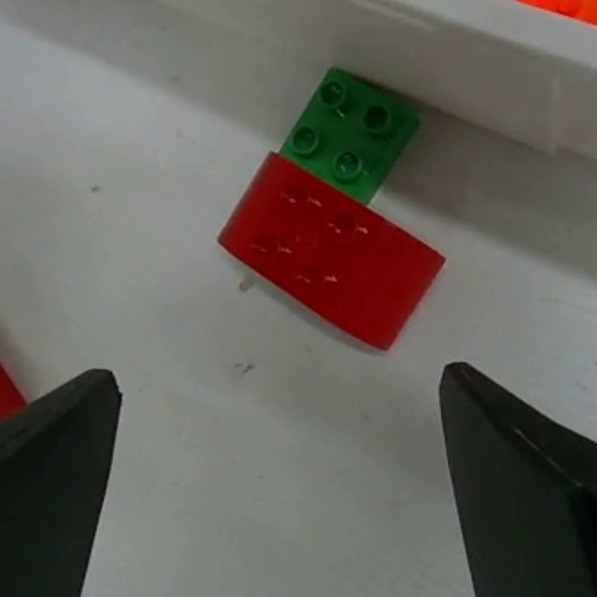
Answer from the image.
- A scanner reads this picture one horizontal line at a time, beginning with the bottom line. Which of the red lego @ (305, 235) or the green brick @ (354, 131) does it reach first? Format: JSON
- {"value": "the red lego"}
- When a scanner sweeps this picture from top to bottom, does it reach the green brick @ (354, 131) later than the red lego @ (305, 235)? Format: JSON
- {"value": "no"}
